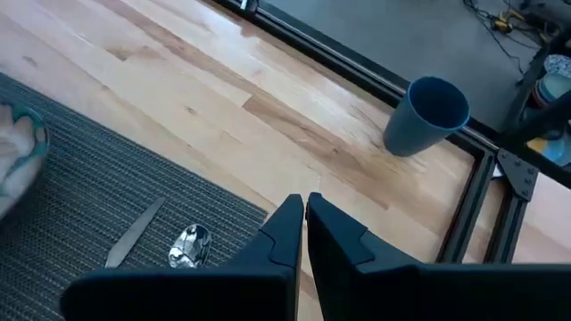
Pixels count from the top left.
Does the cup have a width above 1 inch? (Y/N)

Y

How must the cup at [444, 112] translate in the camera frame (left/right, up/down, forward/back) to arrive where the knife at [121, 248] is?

15.8 inches to the left, then 6.5 inches down, then 2.0 inches back

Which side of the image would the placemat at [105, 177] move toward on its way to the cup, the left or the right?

right

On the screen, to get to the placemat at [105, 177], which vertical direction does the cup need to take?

down

